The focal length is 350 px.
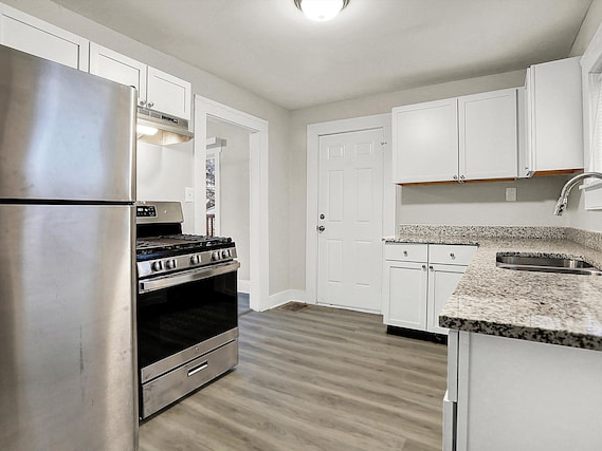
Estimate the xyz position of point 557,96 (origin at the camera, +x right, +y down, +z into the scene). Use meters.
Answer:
(1.76, -0.89, 2.38)

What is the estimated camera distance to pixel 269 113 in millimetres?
4031

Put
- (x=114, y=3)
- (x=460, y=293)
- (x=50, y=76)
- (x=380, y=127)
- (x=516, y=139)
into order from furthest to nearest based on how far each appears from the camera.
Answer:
(x=380, y=127) → (x=516, y=139) → (x=114, y=3) → (x=50, y=76) → (x=460, y=293)

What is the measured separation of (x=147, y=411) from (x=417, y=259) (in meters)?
2.27

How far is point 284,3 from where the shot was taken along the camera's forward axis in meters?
2.13

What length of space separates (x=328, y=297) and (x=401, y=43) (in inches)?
108

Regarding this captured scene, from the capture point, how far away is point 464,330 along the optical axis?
0.70 metres

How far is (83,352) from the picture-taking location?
1214 mm

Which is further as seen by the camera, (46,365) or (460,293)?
(46,365)

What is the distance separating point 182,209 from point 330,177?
1.88 meters

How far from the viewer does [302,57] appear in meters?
2.90

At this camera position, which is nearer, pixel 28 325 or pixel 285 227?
pixel 28 325

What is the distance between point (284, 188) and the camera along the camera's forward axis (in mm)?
4305

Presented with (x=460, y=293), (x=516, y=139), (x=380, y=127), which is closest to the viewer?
(x=460, y=293)

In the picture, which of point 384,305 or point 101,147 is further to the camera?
point 384,305

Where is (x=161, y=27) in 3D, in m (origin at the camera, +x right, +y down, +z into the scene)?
(-0.97, -1.38, 2.42)

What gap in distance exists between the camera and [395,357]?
8.66ft

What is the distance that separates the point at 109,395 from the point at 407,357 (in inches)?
81.2

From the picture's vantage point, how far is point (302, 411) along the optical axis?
1.93 m

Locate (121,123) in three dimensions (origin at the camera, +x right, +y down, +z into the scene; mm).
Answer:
(-675, -386, 1306)

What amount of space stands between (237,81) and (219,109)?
36 cm

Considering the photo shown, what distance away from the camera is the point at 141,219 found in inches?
96.0

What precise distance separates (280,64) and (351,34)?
768 mm
